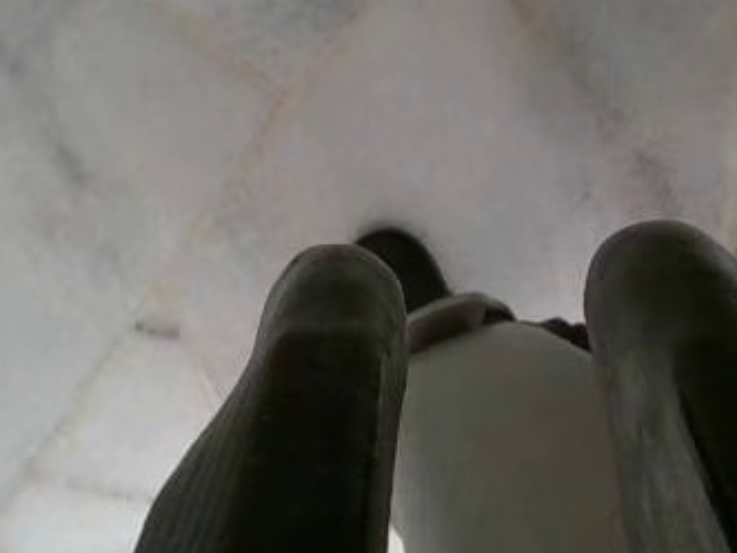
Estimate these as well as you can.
Quick sanity check: pixel [87, 252] more than 30 cm out from the camera? yes
Between pixel [560, 49] and the marble floor at [52, 112], how far is it? In centimetres, please. Digits only. 35.2
Along the viewing direction, how far away is the marble floor at [52, 112]? In centimetres, please. Digits only. 62.8
What depth would a depth sensor at the camera report for pixel [560, 49]? In centimetres, please. Digits only. 60.6
Tell me the distance from the viewpoint to pixel [89, 72]. In centimetres, please. Digits only. 62.4
Distance from pixel [87, 252] to pixel [511, 121]? In centimetres, please. Digits only. 30.8
Estimate depth: pixel [729, 56]. In centimetres, please. Digits only. 60.2
